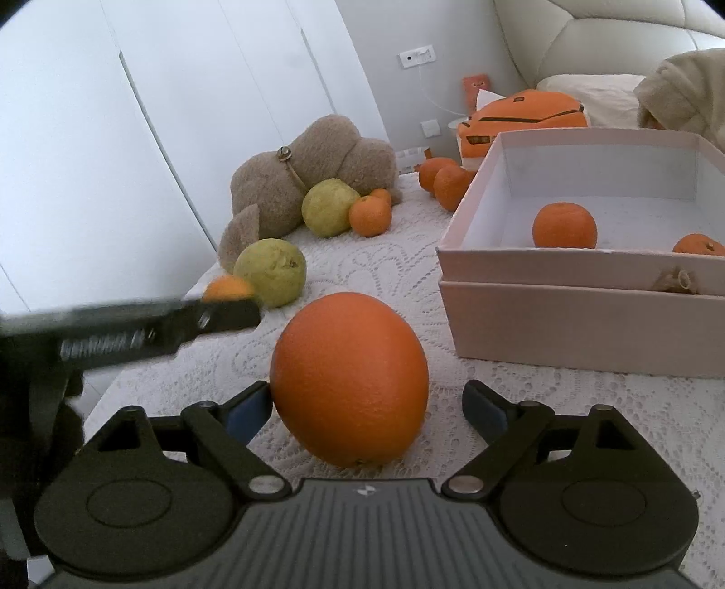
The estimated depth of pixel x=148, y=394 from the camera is 249 millimetres.
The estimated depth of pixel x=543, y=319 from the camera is 129 millimetres.
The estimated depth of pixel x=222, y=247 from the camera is 358 millimetres.
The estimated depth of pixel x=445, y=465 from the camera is 130 millimetres.
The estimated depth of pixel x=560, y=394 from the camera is 133 millimetres.
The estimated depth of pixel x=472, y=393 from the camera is 115 millimetres.
